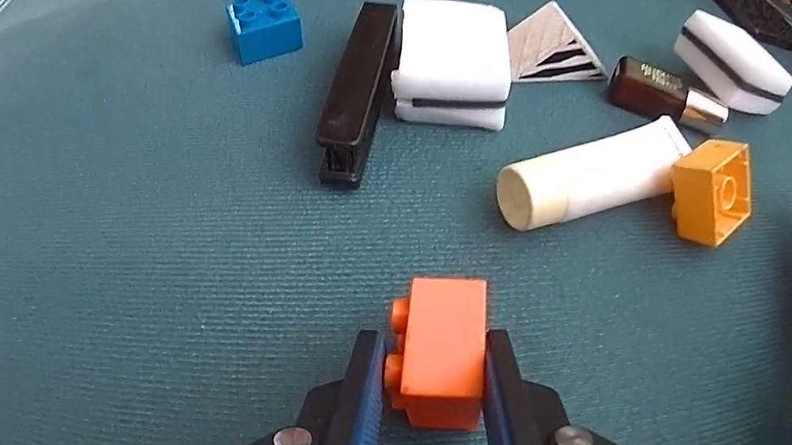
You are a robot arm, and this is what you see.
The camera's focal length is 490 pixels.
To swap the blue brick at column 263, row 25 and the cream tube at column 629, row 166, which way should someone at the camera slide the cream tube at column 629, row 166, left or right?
Left
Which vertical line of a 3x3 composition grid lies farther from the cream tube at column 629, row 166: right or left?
Left
